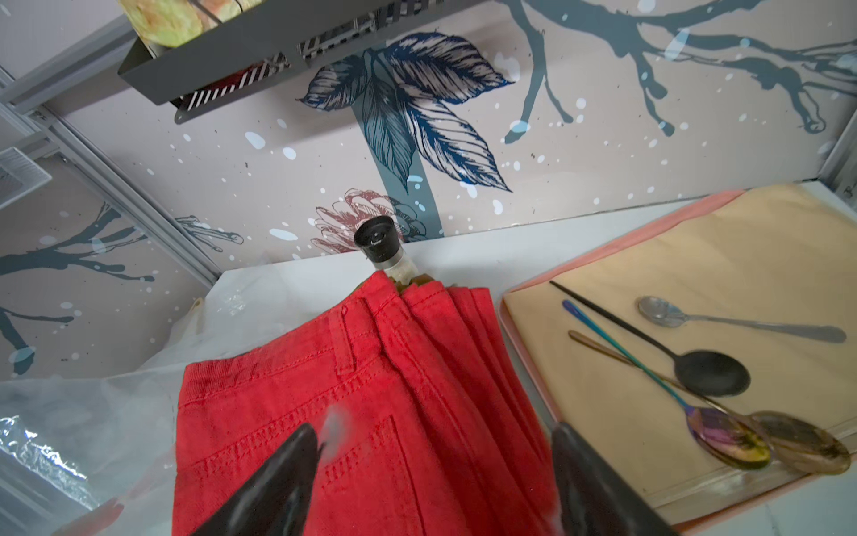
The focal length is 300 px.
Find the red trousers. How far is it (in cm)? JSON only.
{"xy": [438, 464], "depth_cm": 16.7}
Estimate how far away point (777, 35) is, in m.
0.36
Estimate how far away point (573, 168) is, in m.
0.49
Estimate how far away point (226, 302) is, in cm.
66.4
